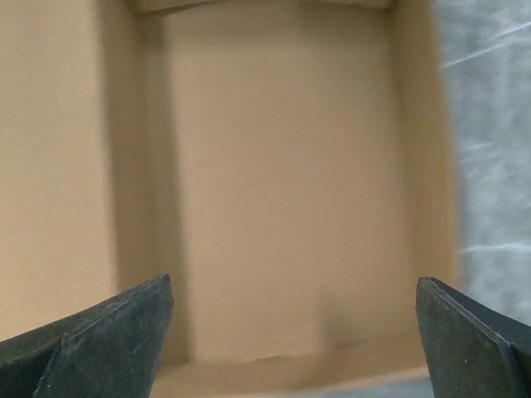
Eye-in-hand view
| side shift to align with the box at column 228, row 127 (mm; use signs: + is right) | -52 |
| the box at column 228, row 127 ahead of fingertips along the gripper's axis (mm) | 166 |
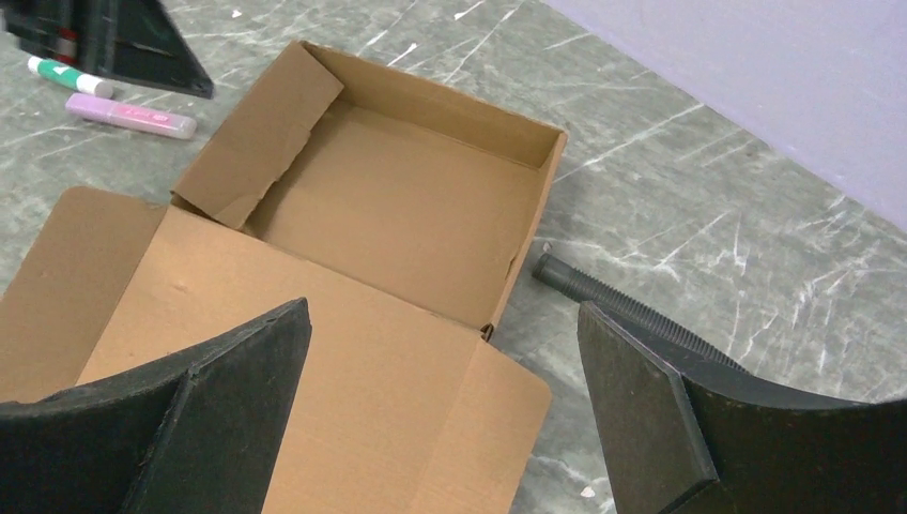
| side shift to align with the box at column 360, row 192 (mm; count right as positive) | -88 |
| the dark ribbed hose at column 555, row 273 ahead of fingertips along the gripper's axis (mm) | 150 |
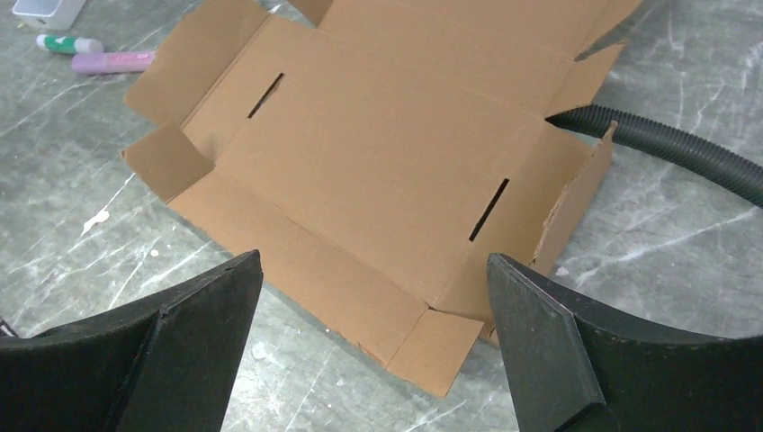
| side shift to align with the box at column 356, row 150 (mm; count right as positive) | -25 |
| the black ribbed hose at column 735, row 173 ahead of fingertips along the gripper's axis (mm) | 134 |
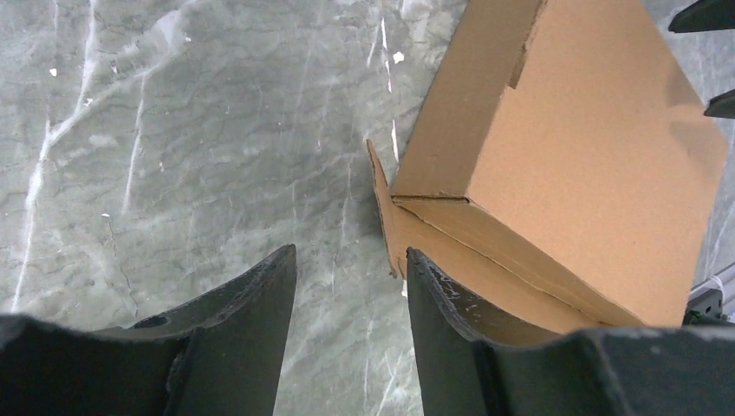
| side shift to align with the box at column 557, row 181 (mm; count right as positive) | 109 |
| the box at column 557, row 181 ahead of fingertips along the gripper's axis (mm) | 59 |
